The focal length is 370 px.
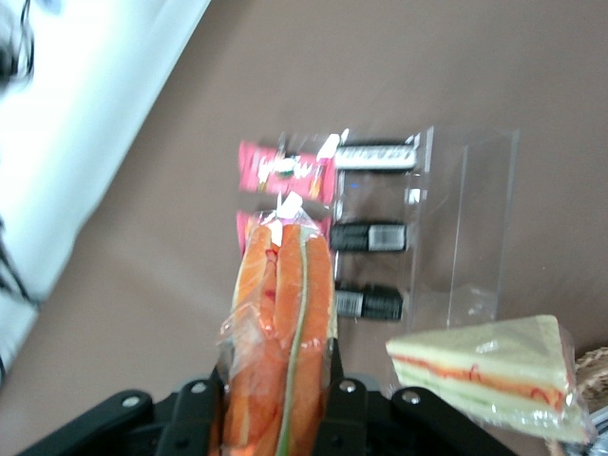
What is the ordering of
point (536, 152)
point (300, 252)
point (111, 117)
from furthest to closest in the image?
point (111, 117)
point (536, 152)
point (300, 252)

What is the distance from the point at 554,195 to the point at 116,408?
1.667ft

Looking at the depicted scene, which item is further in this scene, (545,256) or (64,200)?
(64,200)

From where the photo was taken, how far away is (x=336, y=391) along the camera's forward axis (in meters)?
0.11

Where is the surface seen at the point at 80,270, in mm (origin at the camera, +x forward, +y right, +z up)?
(576, -362, -66)

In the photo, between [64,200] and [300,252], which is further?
[64,200]

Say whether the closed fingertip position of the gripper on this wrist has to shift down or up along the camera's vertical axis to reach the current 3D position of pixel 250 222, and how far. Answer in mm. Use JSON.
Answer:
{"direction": "up", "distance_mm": 60}

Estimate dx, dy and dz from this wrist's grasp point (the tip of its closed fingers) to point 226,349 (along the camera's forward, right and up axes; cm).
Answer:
(-2.0, -2.0, 0.9)

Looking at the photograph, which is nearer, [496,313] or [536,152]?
[536,152]

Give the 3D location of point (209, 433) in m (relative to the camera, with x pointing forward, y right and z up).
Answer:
(0.086, -0.023, -0.048)

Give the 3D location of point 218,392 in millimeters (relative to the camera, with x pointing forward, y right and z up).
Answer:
(112, -27, -51)

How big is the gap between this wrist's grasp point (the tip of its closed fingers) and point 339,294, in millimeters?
211

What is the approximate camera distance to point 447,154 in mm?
463

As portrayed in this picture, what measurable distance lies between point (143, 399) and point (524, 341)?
0.29m

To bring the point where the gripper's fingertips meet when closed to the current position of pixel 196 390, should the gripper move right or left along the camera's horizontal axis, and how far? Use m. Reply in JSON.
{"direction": "left", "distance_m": 0.023}

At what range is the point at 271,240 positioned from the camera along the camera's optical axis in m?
0.18

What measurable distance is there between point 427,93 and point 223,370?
17.29 inches

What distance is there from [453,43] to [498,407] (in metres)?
0.40

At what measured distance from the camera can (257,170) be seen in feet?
1.43

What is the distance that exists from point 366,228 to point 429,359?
0.13 meters

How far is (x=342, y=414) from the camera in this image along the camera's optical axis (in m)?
0.09

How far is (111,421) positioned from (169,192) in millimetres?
477

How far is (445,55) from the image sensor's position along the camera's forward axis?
0.45 meters

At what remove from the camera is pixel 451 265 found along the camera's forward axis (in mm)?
479

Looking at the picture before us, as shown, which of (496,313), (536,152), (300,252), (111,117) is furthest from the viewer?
(111,117)

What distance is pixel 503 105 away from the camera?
17.56 inches

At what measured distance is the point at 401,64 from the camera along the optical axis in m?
0.46
